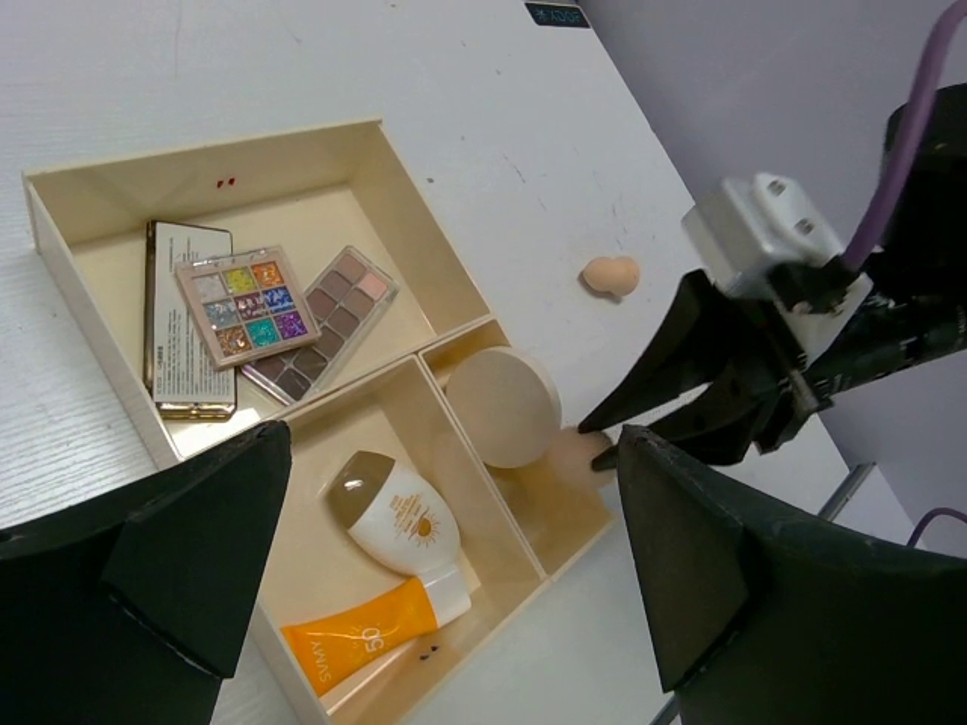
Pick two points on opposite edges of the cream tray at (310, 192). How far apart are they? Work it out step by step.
Actual size ≈ 33.1 cm
Opposite edges: (187, 148), (474, 650)
Size in pixels = √((474 − 187)² + (650 − 148)²) = 578 px
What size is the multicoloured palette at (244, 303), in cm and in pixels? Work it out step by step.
Actual size ≈ 7.0 cm
Opposite edges: (196, 325), (294, 281)
Size in pixels = √((294 − 196)² + (325 − 281)²) = 107 px
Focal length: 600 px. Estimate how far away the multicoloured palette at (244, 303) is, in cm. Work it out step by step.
Depth = focal length × actual size ÷ size in pixels = 600 × 7.0 ÷ 107 = 39.3 cm
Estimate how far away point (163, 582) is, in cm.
9.1
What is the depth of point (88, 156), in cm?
38.3
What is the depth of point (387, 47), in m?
0.562
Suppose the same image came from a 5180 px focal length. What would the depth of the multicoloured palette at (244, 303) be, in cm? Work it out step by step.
Depth = focal length × actual size ÷ size in pixels = 5180 × 7.0 ÷ 107 = 338.9 cm
